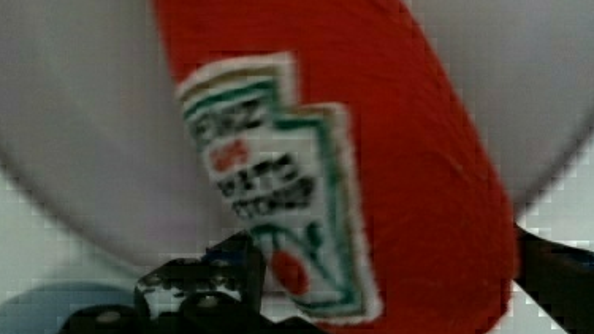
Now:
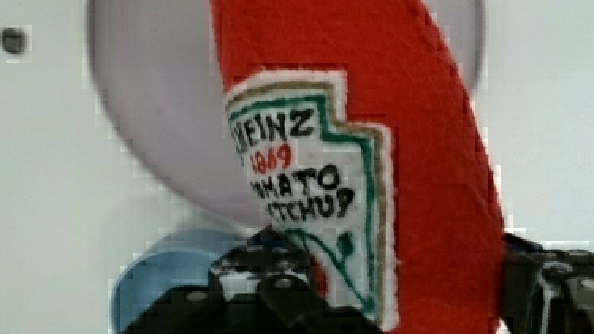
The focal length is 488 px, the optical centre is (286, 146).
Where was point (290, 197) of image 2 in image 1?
moved
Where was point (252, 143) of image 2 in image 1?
moved
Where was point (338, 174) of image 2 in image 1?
moved
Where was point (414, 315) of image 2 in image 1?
moved
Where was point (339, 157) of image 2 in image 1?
moved
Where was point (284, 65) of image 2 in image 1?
moved
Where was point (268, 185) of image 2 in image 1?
moved
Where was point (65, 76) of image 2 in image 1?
out of view
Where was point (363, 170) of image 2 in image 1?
moved
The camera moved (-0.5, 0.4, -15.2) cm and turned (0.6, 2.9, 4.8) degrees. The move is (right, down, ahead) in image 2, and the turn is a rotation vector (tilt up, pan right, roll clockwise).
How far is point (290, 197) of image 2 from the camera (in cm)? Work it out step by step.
Match in image 1: it moved, so can't triangulate
Depth: about 13.4 cm
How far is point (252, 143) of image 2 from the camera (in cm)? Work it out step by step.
Match in image 1: it moved, so can't triangulate
Depth: about 13.5 cm
